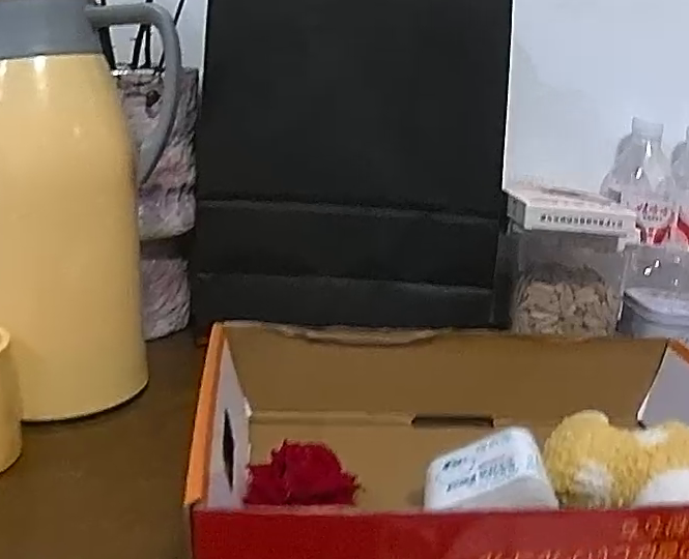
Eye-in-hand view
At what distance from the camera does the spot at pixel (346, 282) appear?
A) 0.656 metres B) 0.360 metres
A
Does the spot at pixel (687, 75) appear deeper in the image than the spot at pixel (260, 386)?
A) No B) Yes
B
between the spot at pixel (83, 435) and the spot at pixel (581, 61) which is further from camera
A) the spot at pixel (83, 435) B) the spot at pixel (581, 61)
B
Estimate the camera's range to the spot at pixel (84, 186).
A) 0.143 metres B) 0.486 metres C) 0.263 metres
B
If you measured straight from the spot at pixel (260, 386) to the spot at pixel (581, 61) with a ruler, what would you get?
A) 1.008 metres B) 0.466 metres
B
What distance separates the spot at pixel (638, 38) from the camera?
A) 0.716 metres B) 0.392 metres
A
